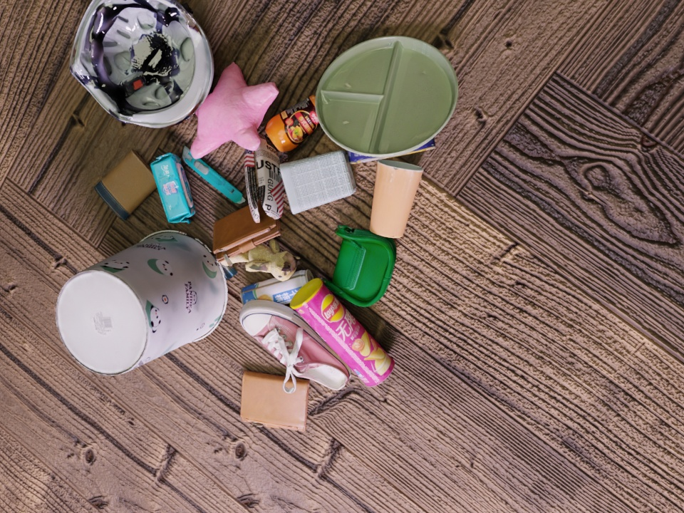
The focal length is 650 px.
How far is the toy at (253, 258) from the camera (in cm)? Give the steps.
Edge pixels: (217, 259), (292, 274)
Actual size: about 14.1 cm
Apparent size = sqrt((292 - 217)^2 + (274 - 259)^2) = 76 px
Distance from the camera = focal length * actual size / apparent size = 650 * 14.1 / 76 = 120.6 cm
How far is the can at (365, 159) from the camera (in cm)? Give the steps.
Edge pixels: (347, 158), (435, 145)
Actual size: about 14.9 cm
Apparent size = sqrt((435 - 347)^2 + (158 - 145)^2) = 89 px
Distance from the camera = focal length * actual size / apparent size = 650 * 14.9 / 89 = 108.8 cm
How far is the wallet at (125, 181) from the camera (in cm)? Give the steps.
Edge pixels: (107, 204), (146, 166)
Actual size: about 10.7 cm
Apparent size = sqrt((146 - 107)^2 + (204 - 166)^2) = 54 px
Distance from the camera = focal length * actual size / apparent size = 650 * 10.7 / 54 = 128.8 cm
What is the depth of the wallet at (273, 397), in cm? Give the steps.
Edge pixels: (240, 396), (307, 406)
Actual size: about 13.1 cm
Apparent size = sqrt((307 - 240)^2 + (406 - 396)^2) = 68 px
Distance from the camera = focal length * actual size / apparent size = 650 * 13.1 / 68 = 125.2 cm
